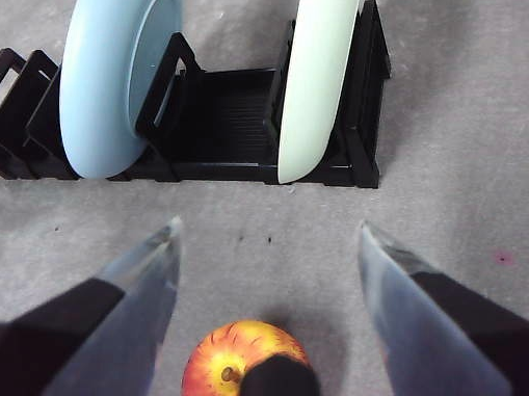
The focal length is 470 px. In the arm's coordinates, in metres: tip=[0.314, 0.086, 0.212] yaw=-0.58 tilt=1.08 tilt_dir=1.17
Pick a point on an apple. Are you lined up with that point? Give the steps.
Apple: pixel (240, 344)
Where the gripper would land, going straight down: (372, 390)
Offset right in the image: about -0.062 m
Offset up in the image: about 0.014 m
Image right, in the arm's axes = (cos(yaw), sin(yaw)) = (cos(-0.58), sin(-0.58)) = (0.836, -0.548)
Image up, in the arm's axes = (-sin(yaw), cos(yaw)) = (0.548, 0.836)
Move = offset right * image right + offset up * image up = -0.062 * (0.836, -0.548) + 0.014 * (0.548, 0.836) = (-0.044, 0.046) m
Goal = tip + move = (0.314, 0.086) + (-0.044, 0.046) = (0.270, 0.132) m
Distance to move = sqrt((-0.044)^2 + 0.046^2) = 0.064 m
Lined up (within 0.02 m)? 0.064 >= 0.02, so no
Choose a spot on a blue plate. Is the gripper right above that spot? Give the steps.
Blue plate: pixel (128, 10)
Where the gripper would land, going straight down: (372, 390)
Offset right in the image: about -0.106 m
Offset up in the image: about 0.193 m
Image right, in the arm's axes = (cos(yaw), sin(yaw)) = (cos(-0.58), sin(-0.58)) = (0.836, -0.548)
Image up, in the arm's axes = (-sin(yaw), cos(yaw)) = (0.548, 0.836)
Move = offset right * image right + offset up * image up = -0.106 * (0.836, -0.548) + 0.193 * (0.548, 0.836) = (0.017, 0.219) m
Goal = tip + move = (0.314, 0.086) + (0.017, 0.219) = (0.331, 0.305) m
Distance to move = sqrt(0.017^2 + 0.219^2) = 0.220 m
Lined up (within 0.02 m)? 0.220 >= 0.02, so no
